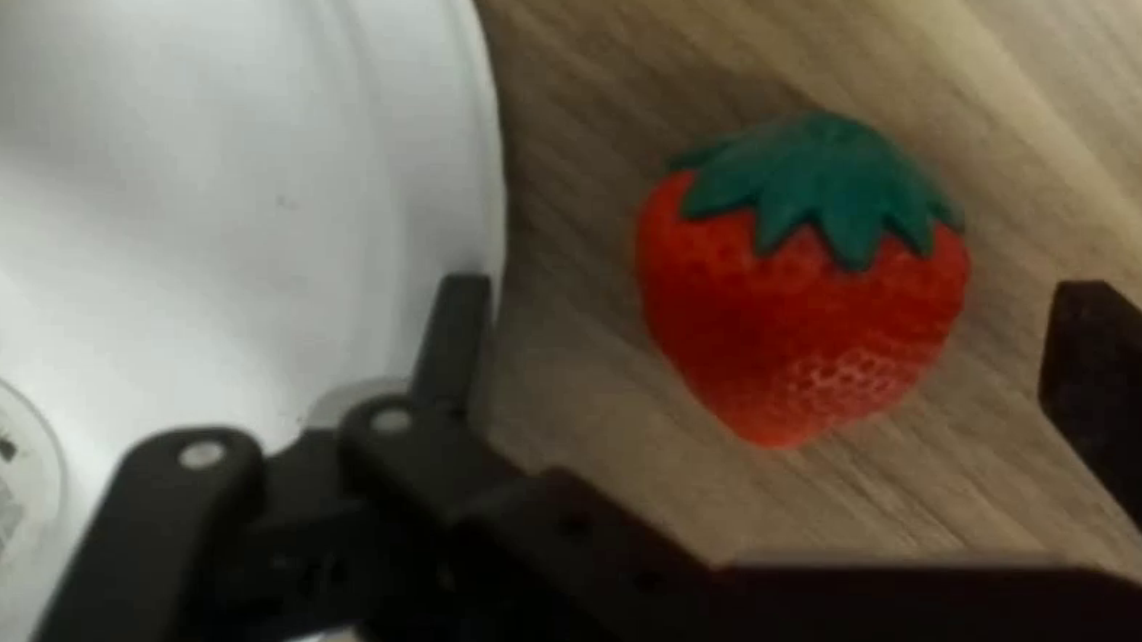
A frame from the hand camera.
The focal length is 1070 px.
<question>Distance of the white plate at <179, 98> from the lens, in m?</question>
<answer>The camera is 0.164 meters from the white plate at <179, 98>.</answer>
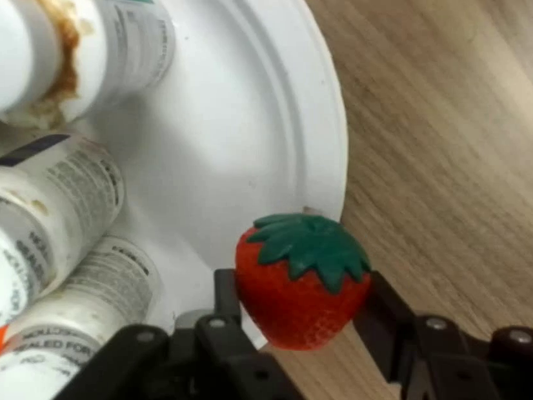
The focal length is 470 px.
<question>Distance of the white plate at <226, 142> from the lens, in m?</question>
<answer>The camera is 0.191 meters from the white plate at <226, 142>.</answer>
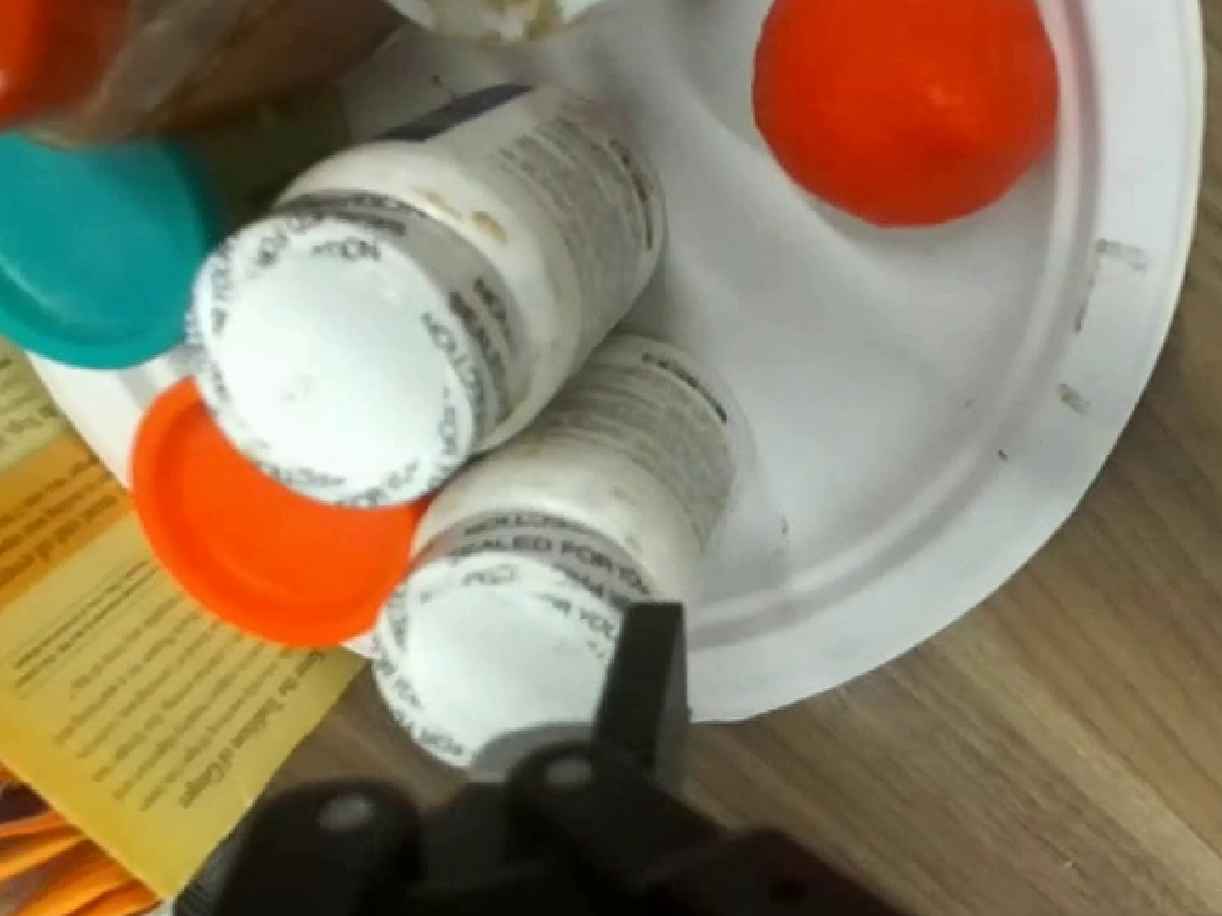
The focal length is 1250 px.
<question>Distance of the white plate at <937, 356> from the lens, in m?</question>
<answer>The camera is 0.230 meters from the white plate at <937, 356>.</answer>
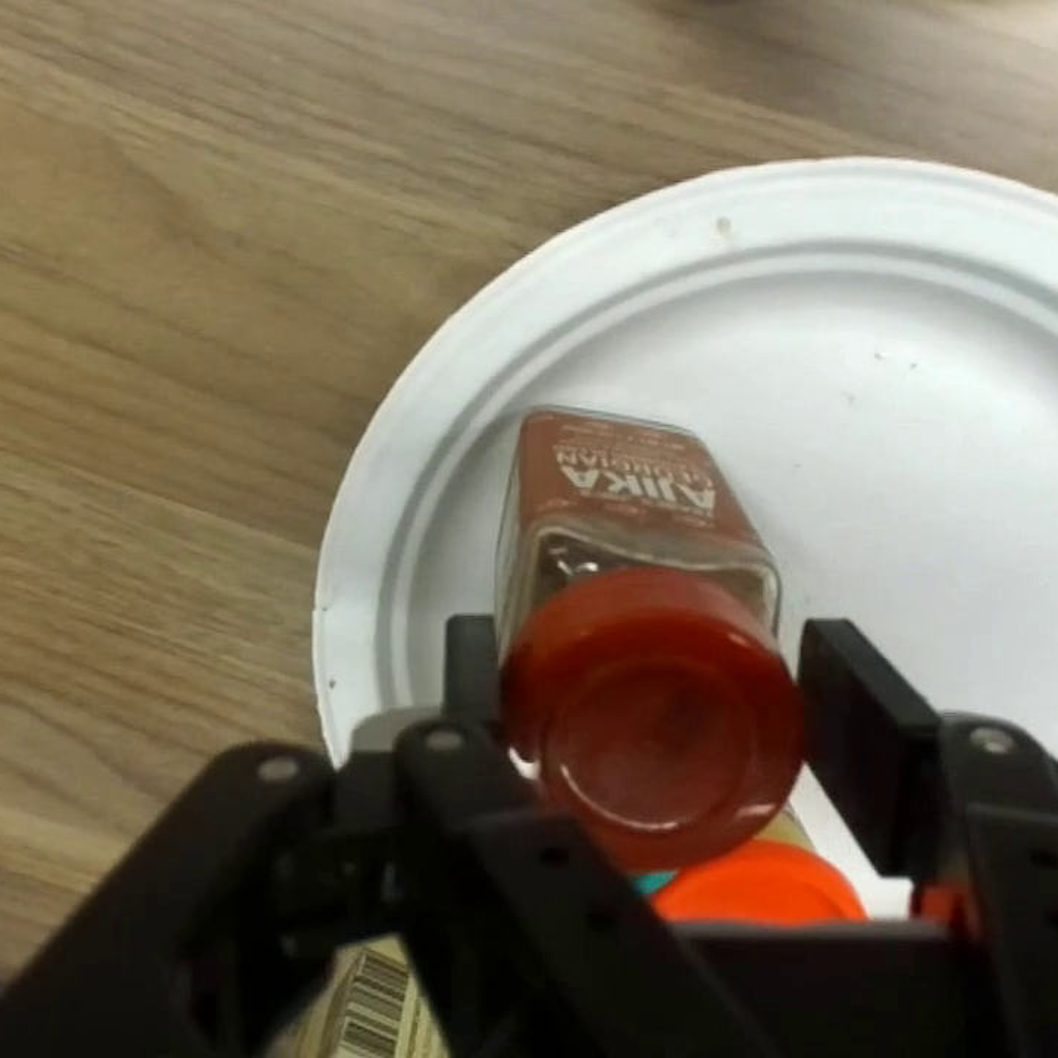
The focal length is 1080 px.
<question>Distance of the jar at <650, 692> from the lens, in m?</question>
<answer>The camera is 0.149 meters from the jar at <650, 692>.</answer>
